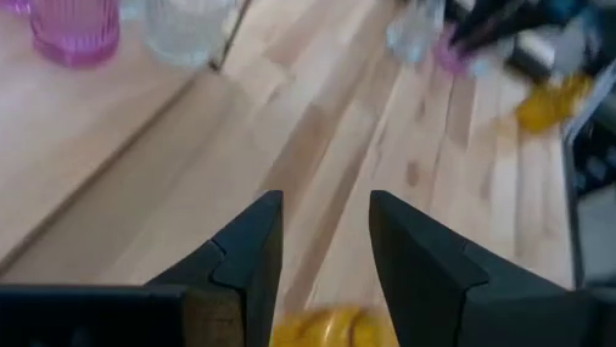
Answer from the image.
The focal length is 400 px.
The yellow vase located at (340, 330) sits 16.1 centimetres from the gripper's fingertips.
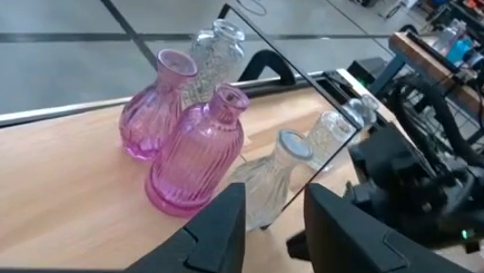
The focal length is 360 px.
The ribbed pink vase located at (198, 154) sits 20.0 centimetres from the gripper's fingertips.
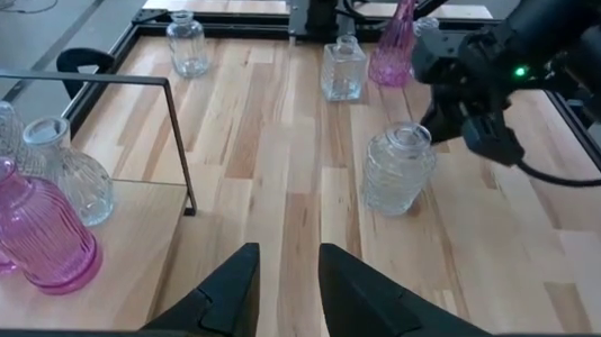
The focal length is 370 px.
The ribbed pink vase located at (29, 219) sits 24.5 centimetres from the gripper's fingertips.
